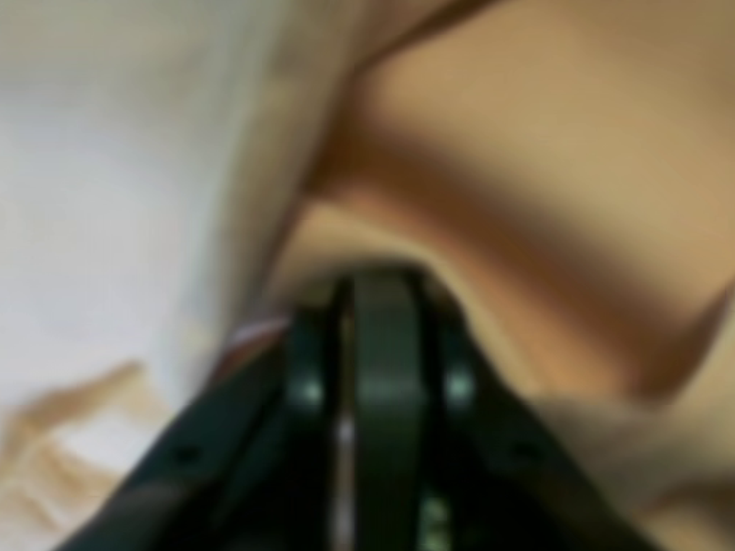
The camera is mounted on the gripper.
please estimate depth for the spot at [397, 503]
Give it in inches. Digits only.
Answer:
3.5
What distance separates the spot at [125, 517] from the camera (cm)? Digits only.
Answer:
7.3
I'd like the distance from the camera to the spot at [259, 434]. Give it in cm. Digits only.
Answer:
8.8
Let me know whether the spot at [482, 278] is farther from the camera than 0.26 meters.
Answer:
No.
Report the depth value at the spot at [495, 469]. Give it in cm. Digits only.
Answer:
8.0
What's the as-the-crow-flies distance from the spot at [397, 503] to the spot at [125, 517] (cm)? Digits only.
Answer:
3.2
